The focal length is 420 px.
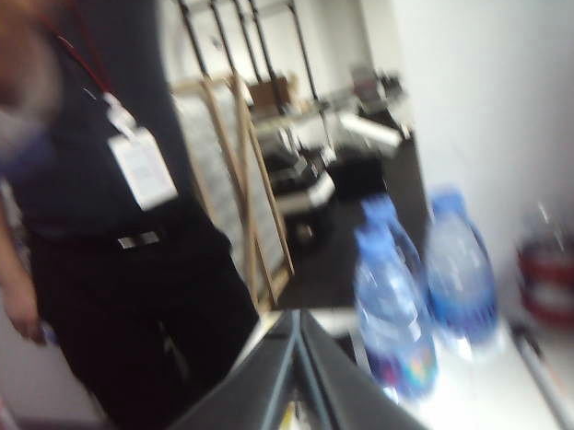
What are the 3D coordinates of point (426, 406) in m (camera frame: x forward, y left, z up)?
(0.400, -0.134, -0.184)

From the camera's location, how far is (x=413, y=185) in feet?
10.622

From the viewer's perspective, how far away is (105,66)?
0.678 metres

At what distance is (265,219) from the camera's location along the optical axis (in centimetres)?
243.7

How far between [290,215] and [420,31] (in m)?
2.482

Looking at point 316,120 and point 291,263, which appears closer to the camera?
point 291,263

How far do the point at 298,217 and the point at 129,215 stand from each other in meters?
2.241

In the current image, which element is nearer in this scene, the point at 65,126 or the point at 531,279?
the point at 531,279

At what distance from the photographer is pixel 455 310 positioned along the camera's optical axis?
1.442 ft

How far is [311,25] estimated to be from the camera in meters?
4.375

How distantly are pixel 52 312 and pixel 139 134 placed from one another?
1.232 feet

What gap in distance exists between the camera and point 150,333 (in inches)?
33.27

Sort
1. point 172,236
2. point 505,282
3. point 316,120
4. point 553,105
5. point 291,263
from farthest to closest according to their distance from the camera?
1. point 316,120
2. point 291,263
3. point 172,236
4. point 505,282
5. point 553,105

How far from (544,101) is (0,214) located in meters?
0.838

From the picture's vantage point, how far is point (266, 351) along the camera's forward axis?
80mm

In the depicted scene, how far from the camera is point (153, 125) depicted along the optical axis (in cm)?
74.1

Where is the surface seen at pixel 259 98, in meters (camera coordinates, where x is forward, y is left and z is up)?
(3.466, 0.228, 0.967)

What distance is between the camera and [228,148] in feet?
6.734

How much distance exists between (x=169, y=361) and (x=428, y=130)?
70.6 centimetres

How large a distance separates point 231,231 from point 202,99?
2.046 feet

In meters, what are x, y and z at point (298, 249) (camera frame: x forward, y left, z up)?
(2.844, -0.076, -0.233)

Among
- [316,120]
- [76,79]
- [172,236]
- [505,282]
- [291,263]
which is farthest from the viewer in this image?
[316,120]

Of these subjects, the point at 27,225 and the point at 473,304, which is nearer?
the point at 473,304
